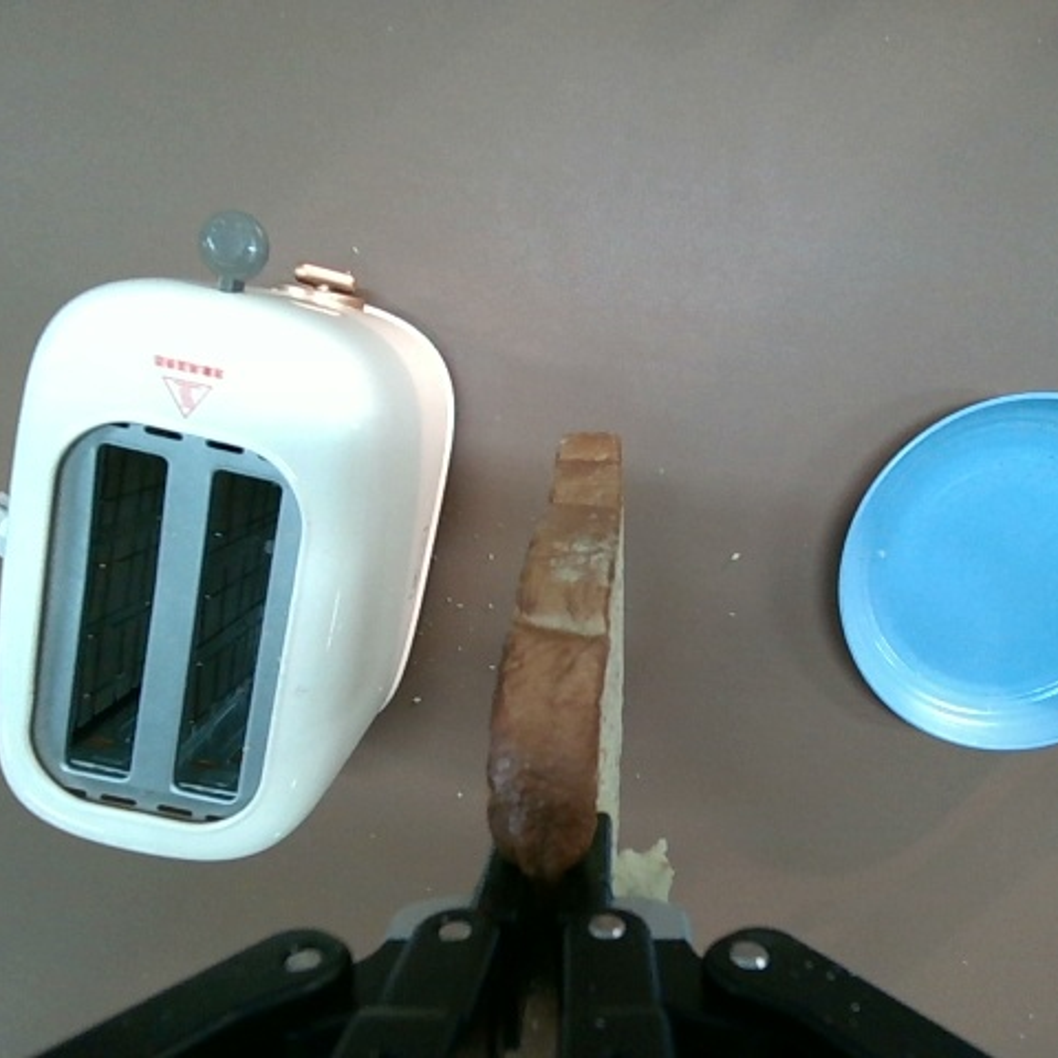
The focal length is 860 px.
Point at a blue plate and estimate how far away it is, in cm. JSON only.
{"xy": [1026, 556], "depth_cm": 47.5}
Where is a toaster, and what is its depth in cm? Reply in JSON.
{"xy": [212, 527], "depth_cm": 31.4}
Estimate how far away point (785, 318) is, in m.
0.450
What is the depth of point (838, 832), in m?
0.518
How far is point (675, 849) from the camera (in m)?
0.520
